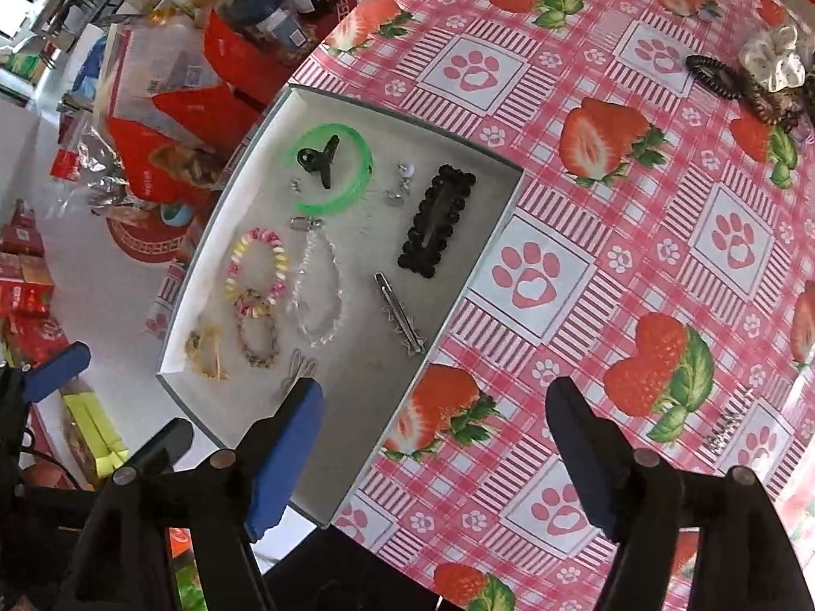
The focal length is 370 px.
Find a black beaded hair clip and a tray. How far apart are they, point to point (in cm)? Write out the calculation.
Black beaded hair clip: pixel (441, 207), depth ≈ 26.0 cm
Tray: pixel (367, 373), depth ≈ 26.3 cm
Offset in the image plane ≈ 13.0 cm
Depth offset = 26.3 − 26.0 = 0.3 cm
Total distance = √(offset in the image plane² + depth offset²) = √(13.0² + 0.3²) = 13.0 cm
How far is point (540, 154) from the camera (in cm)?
26.0
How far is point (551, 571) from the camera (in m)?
0.224
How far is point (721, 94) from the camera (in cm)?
22.9
